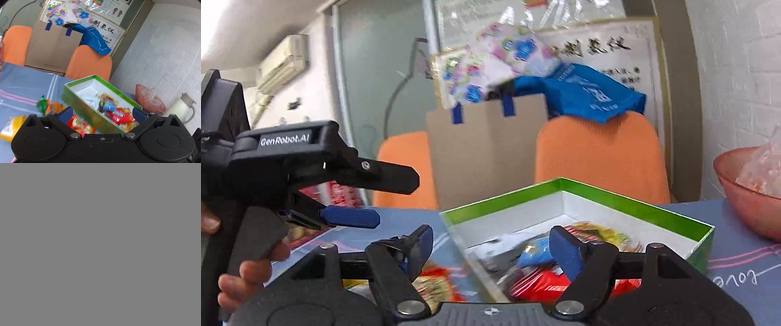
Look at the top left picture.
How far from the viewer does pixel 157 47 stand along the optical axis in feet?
2.25

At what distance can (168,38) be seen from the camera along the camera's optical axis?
22.81 inches

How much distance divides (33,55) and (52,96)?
20.09 inches

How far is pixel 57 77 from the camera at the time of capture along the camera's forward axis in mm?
386

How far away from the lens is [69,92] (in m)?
0.27

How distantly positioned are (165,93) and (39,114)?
732 mm

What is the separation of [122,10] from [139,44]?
429mm

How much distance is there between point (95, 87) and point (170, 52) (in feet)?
2.13

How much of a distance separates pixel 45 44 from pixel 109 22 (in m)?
0.67

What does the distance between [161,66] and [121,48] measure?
559mm

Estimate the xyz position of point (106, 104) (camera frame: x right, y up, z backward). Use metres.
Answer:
(0.014, -0.065, -0.310)

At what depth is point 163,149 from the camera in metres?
0.04

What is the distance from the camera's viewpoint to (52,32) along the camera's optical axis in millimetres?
524

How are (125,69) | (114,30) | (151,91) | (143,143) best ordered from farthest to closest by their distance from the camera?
(125,69)
(114,30)
(151,91)
(143,143)

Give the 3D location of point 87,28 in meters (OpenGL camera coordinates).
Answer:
(-0.138, 0.521, -0.723)

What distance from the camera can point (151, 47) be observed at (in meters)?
0.75

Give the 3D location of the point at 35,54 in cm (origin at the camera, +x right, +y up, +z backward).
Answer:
(-51.1, 23.7, -54.5)

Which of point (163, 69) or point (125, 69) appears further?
point (125, 69)

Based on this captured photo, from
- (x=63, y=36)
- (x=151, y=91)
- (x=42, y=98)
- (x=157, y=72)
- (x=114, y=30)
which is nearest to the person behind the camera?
(x=42, y=98)

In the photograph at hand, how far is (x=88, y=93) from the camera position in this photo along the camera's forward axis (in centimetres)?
41.1

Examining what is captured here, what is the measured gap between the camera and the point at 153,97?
19.58 inches

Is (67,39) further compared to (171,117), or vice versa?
(67,39)

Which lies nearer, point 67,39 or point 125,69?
point 67,39
